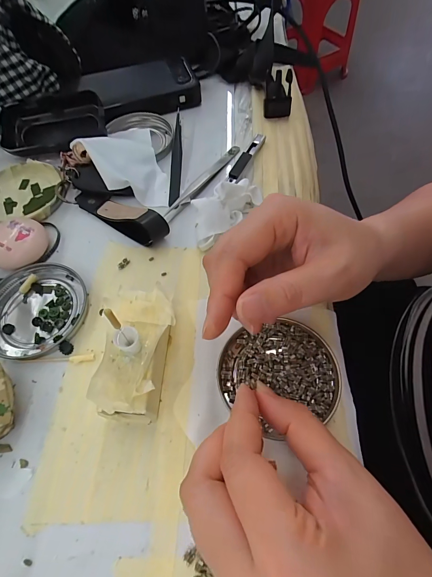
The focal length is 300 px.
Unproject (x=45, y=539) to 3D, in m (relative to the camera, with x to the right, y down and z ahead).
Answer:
(-0.097, 0.143, 0.173)

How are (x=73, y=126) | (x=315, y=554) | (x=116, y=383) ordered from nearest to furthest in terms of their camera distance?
(x=315, y=554), (x=116, y=383), (x=73, y=126)

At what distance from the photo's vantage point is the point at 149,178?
0.988ft

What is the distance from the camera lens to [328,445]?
14.0 cm

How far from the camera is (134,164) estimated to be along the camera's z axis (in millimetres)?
301

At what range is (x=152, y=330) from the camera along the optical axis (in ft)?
0.65

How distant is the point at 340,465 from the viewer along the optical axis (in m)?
0.13

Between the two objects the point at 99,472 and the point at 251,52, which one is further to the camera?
the point at 251,52

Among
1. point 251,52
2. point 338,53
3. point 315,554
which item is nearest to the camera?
point 315,554

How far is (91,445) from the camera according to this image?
194mm

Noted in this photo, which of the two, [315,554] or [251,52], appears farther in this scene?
[251,52]

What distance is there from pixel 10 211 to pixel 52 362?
0.17 metres

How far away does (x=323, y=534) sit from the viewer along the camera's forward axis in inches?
4.24

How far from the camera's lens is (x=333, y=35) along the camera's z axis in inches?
74.84

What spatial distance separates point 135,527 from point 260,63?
0.47 meters

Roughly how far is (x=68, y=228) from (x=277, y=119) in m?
0.25

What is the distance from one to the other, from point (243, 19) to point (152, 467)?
56.7cm

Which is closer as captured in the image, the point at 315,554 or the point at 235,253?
the point at 315,554

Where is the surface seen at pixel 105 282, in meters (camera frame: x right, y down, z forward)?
(-0.092, -0.005, 0.252)

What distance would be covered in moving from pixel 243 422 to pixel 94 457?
11.2cm

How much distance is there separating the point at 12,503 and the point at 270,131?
377 mm

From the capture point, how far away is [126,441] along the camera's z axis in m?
0.20

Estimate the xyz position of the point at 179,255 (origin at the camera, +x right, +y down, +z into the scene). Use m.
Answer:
(-0.032, -0.029, 0.265)
